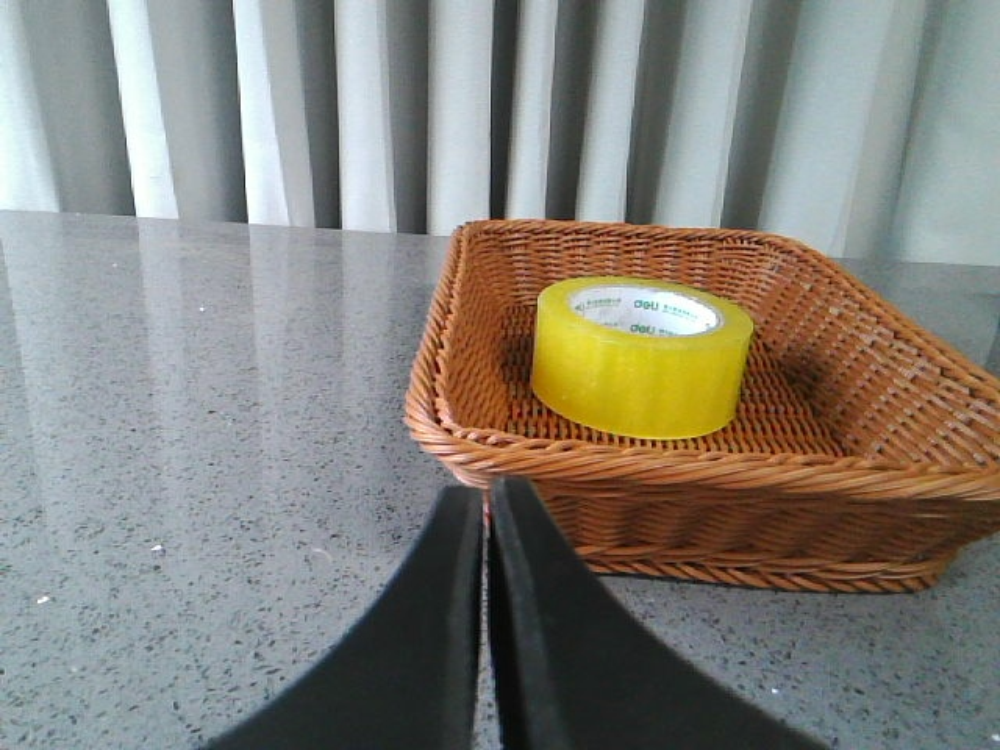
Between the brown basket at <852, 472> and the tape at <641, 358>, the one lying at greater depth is the tape.
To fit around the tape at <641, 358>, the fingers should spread ten centimetres.
